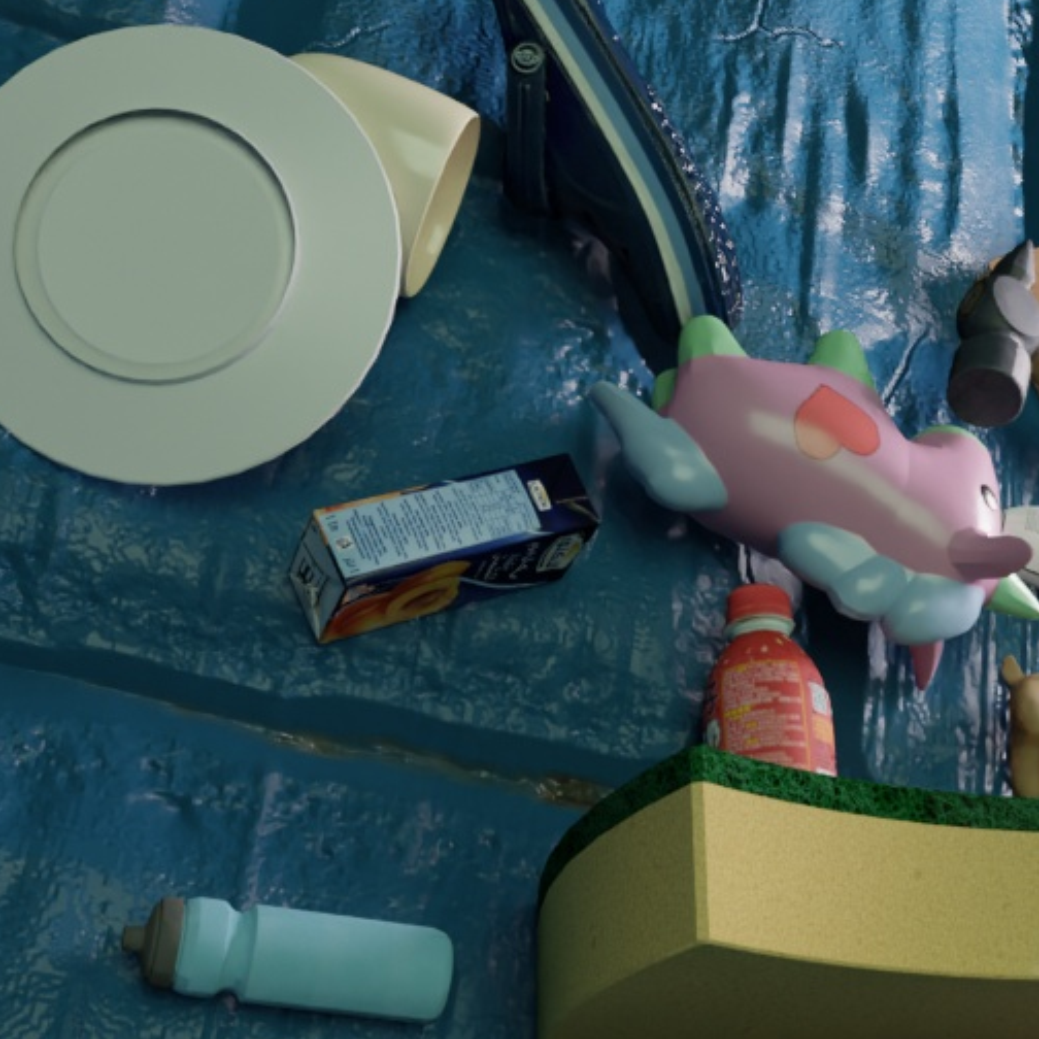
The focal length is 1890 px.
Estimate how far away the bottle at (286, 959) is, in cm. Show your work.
Endpoints: (121, 938), (453, 978)
Real span: about 13.7 cm
Span in the image = sqrt((453 - 121)^2 + (978 - 938)^2) = 334 px
Depth = focal length * real span / span in the image = 1890 * 13.7 / 334 = 77.5 cm
